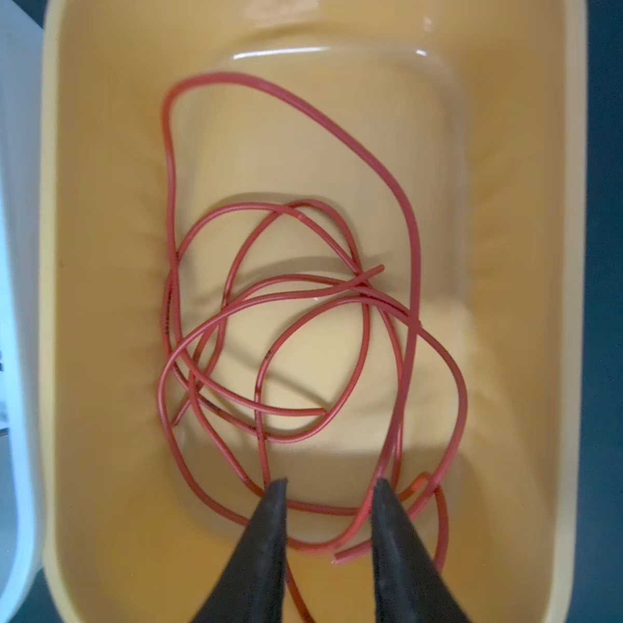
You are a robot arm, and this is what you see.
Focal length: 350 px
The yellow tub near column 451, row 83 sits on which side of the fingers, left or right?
Right.

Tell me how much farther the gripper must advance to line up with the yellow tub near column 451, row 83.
11.8cm.

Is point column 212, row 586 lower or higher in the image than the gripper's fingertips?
Lower.

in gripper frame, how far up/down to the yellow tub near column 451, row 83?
Up by 9.8cm.

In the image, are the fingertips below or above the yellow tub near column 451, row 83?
Below.

